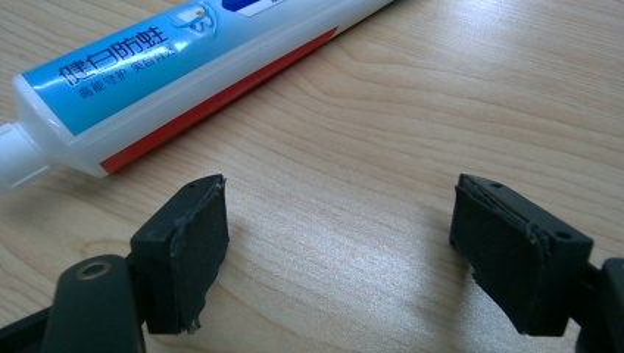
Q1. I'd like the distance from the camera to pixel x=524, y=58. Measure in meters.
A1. 0.147 m

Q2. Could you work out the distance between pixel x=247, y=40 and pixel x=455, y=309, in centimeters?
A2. 11.4 cm

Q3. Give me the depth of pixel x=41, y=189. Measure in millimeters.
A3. 117 mm

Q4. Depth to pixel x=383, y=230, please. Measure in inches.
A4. 4.3 in

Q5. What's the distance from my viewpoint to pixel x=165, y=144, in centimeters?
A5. 12.6 cm

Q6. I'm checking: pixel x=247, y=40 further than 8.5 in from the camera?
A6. nope

